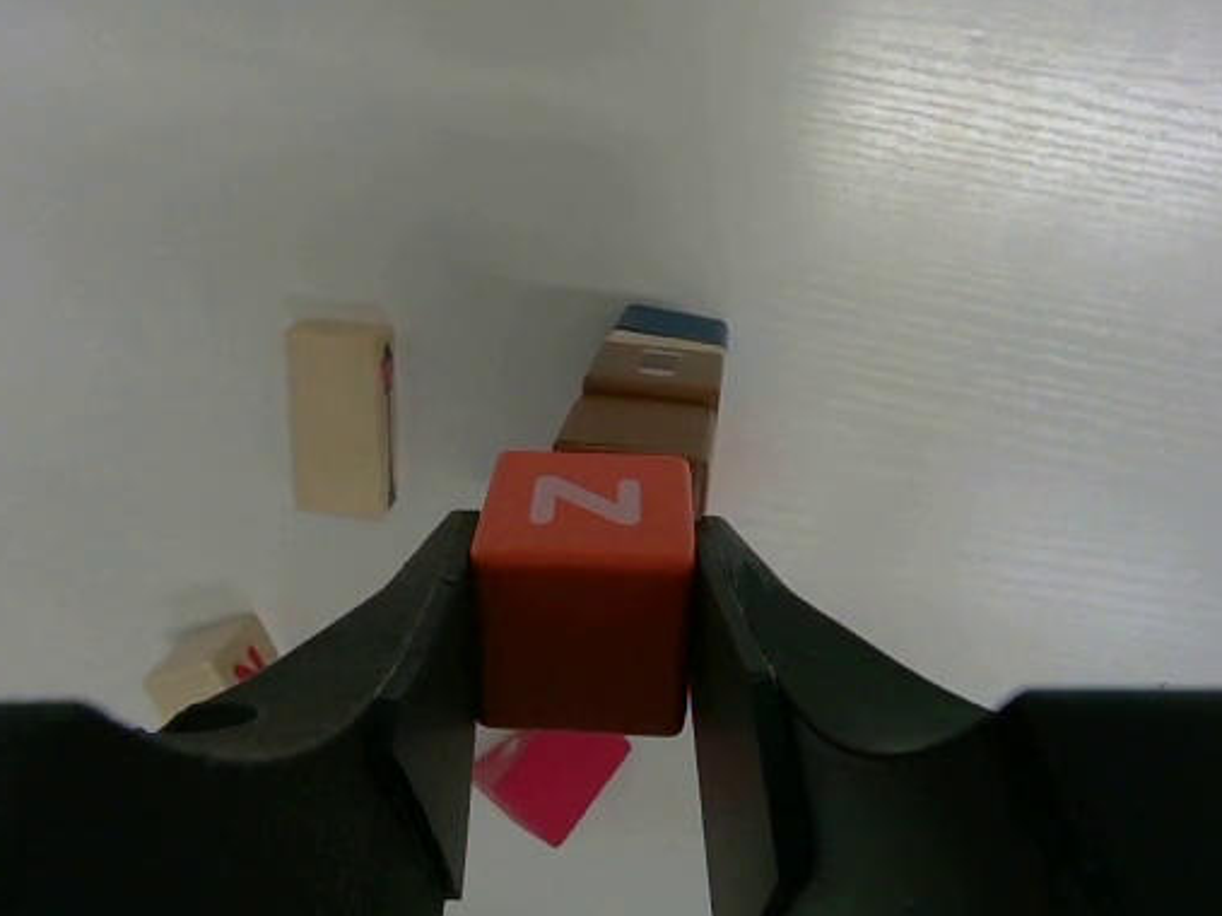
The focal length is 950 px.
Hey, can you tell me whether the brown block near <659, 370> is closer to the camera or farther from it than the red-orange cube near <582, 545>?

farther

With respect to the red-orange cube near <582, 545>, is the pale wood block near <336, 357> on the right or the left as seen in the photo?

left

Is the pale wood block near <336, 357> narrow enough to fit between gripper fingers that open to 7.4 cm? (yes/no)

yes

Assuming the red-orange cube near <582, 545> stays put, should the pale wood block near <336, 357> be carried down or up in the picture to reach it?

down

